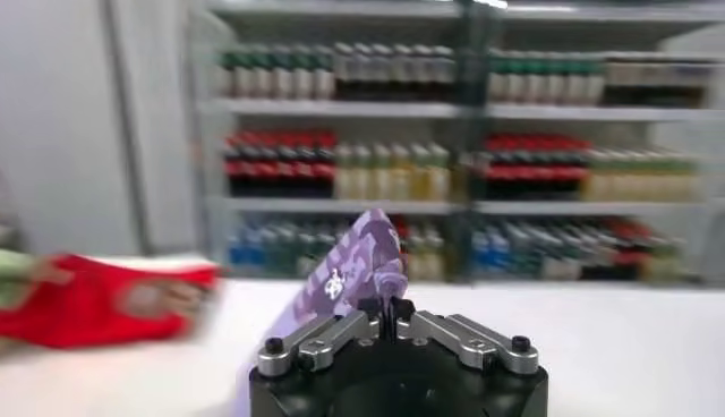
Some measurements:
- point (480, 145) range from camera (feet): 4.2
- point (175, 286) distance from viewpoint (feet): 1.9
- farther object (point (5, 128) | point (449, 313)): point (5, 128)
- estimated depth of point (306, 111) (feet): 4.2
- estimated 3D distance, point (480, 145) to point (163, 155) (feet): 4.9
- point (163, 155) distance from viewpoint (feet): 6.0
